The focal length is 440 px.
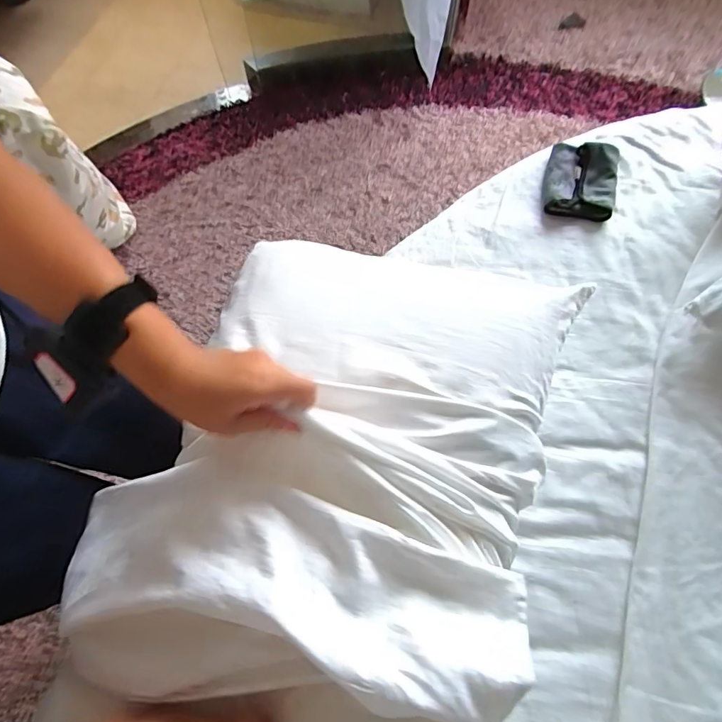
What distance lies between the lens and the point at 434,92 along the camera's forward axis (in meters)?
1.559

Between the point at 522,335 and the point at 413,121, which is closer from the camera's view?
the point at 522,335

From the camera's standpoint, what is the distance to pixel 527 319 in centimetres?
44.9

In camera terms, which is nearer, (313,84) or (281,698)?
(281,698)

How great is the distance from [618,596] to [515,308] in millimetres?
340

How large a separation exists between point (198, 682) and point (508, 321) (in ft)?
1.293

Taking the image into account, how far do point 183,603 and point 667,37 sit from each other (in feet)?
8.354

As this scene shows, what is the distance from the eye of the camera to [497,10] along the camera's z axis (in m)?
1.796

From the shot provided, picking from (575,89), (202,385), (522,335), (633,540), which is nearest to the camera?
(202,385)

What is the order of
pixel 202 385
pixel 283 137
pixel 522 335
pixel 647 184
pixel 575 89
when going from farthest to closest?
pixel 575 89 > pixel 283 137 > pixel 647 184 > pixel 522 335 > pixel 202 385

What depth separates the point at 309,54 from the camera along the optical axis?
59.10 inches

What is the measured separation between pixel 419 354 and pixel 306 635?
0.243m

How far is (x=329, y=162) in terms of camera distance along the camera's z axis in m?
1.434

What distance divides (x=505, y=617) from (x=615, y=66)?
2.064 meters

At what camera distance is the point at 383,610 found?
1.015 feet

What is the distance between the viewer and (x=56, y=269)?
305mm

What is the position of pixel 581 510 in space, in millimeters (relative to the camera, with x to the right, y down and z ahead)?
(262, 177, 527)

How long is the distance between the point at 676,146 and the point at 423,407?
2.539 feet

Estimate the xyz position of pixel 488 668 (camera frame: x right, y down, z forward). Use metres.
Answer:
(0.084, 0.204, 0.294)

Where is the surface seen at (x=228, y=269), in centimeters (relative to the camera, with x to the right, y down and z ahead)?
(-38.6, -26.9, 128.4)

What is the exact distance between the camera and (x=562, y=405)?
58.1cm

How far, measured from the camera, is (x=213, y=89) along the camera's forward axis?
4.941 feet
